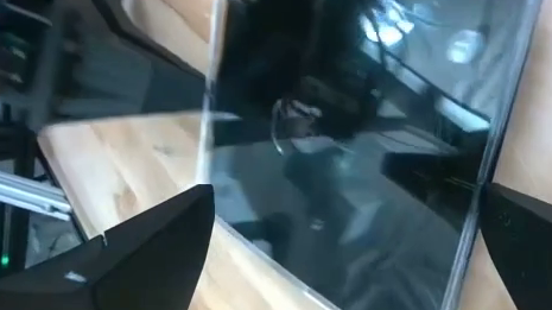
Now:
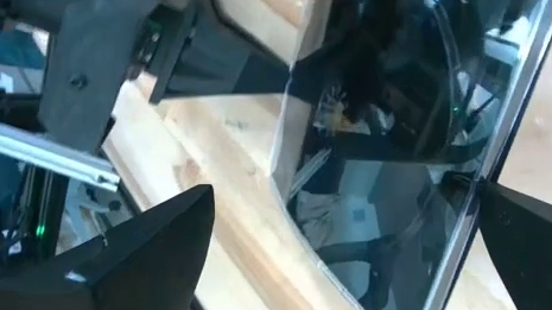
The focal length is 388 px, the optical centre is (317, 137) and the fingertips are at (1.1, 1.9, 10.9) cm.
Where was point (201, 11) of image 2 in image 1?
[78, 21]
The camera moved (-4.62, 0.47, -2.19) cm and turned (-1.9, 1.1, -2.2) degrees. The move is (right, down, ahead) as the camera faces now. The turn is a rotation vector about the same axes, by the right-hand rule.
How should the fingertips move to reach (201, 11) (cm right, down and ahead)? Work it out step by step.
Match in image 1: (78, 21)
Lens distortion: small
Corrected for the turn = (78, 21) rotated by (1.9, -1.1, 2.2) degrees = (70, -4)
Shift in x = 70 - 201 = -131 px
Pixels from centre = 70 - 317 = -247 px
Depth = (focal length · move right - pixels from centre · move ahead) / shift = (388 · (-4.62) - (-247) · (-2.19)) / (-131) = (-1792.56 - 540.93) / (-131) = -2333.49 / (-131) = 17.8 cm
Right of the camera = (x - centre x) · depth / focal length = (201 - 317) · 17.8 / 388 = -5.3 cm
Down from the camera = (y - centre y) · depth / focal length = (11 - 137) · 17.8 / 388 = -5.8 cm
Offset = (right, down, depth) - fingertips = (-5.3, -5.8, 17.8) - (1.1, 1.9, 10.9) = (-6.4, -7.7, 6.9) cm
Between the fingers? no
